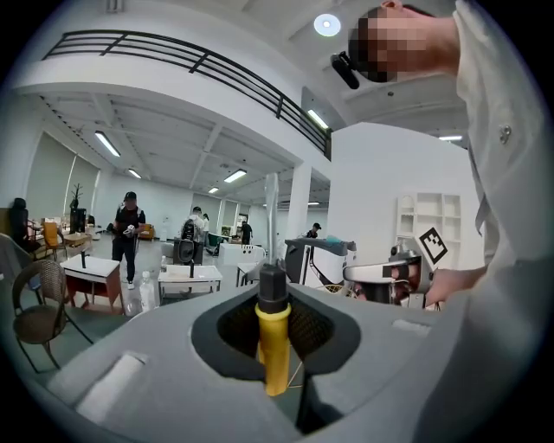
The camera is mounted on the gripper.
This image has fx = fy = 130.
**From this vantage point, how far off is the spot at pixel (262,336)? Tell me briefly.**
Its depth is about 0.08 meters.

**What's the depth to the spot at pixel (258,236)? Tell me briefly.**
That's 6.09 meters.

**Of the spot at pixel (196,152) and the spot at pixel (326,198), which has the smaller depth? Tell me briefly.**
I'd say the spot at pixel (196,152).

**Would you say the spot at pixel (158,182) or the spot at pixel (272,291) is farther from the camera? Tell me briefly.**
The spot at pixel (158,182) is farther.

